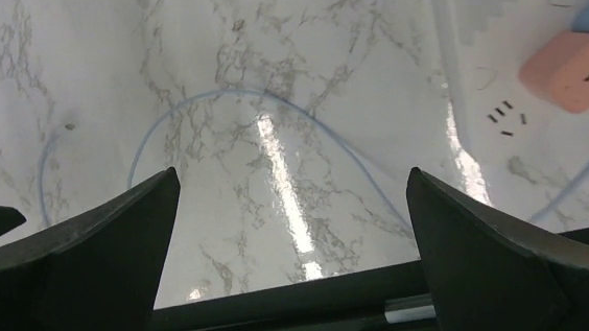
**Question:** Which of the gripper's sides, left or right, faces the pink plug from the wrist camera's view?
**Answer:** Right

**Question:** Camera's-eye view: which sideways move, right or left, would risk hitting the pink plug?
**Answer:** Right

